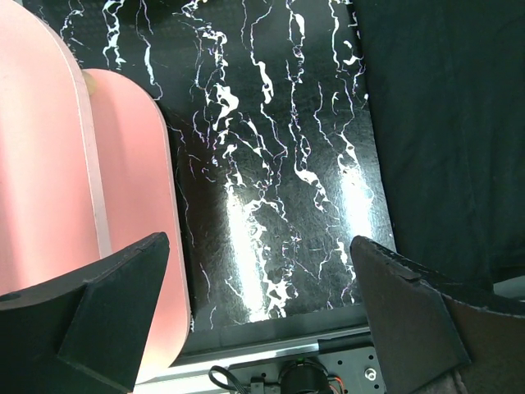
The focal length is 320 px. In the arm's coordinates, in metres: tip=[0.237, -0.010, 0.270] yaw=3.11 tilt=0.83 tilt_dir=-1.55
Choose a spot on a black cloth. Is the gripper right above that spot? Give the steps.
Black cloth: pixel (445, 65)
Spot straight below the gripper: (272, 207)
Offset right in the picture ≈ 0.209 m
Offset up in the picture ≈ 0.177 m
Picture right, in the arm's axes = (cos(yaw), sin(yaw)) = (cos(3.11), sin(3.11)) = (-1.000, 0.032)
Picture up, in the arm's axes = (-sin(yaw), cos(yaw)) = (-0.032, -1.000)
Move = offset right * picture right + offset up * picture up = 0.209 * (-1.000, 0.032) + 0.177 * (-0.032, -1.000) = (-0.215, -0.170) m
Goal = tip + move = (0.237, -0.010) + (-0.215, -0.170) = (0.022, -0.180) m
Length of the move = sqrt((-0.215)^2 + (-0.170)^2) = 0.274 m
Lined up (within 0.02 m)? 0.274 >= 0.02, so no
